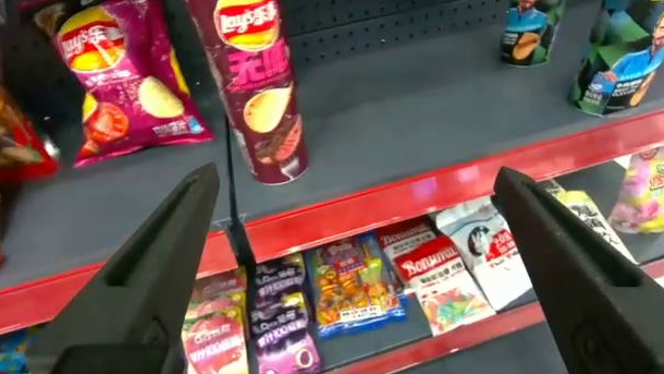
[INFO] the point at column 88, row 191 z distance from camera: 39.8cm
[INFO] viewer distance to the point at column 562, row 24: 54.8cm
[INFO] camera-to-point at column 203, row 321 distance: 65.6cm
